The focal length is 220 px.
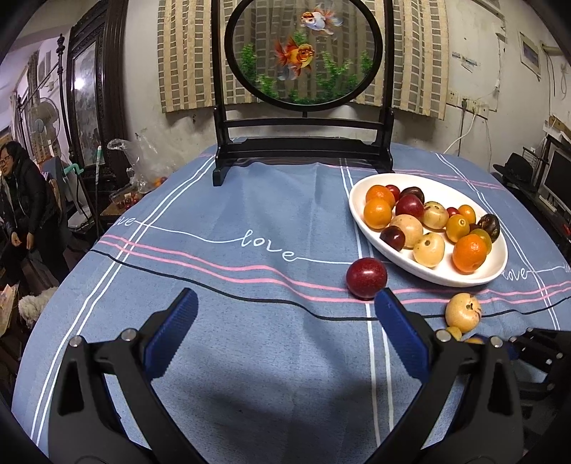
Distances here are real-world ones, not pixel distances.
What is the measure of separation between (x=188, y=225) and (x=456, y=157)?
2.428ft

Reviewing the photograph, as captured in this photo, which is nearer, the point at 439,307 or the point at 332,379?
the point at 332,379

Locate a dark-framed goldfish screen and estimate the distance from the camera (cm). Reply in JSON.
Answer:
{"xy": [303, 146], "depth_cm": 43.0}

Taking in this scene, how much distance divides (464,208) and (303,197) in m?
0.261

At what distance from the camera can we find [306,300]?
7.70 inches

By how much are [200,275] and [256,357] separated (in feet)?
0.346

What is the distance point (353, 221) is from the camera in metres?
0.282

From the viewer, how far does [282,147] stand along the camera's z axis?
434 mm

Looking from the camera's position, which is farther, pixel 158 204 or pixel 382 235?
pixel 158 204

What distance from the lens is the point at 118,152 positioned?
961 mm

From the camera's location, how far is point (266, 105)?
3.184 feet

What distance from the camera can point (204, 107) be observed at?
100.7 cm

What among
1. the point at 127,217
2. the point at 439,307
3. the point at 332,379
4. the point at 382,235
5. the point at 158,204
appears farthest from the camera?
the point at 158,204

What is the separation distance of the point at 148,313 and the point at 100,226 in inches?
53.94

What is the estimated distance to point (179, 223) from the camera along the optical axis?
0.943 feet

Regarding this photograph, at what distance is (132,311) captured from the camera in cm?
17.0

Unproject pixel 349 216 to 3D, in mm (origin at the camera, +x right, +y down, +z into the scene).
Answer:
(88, -13, 291)

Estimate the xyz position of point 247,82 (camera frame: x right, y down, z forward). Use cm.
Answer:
(-7.3, -27.3, 34.9)
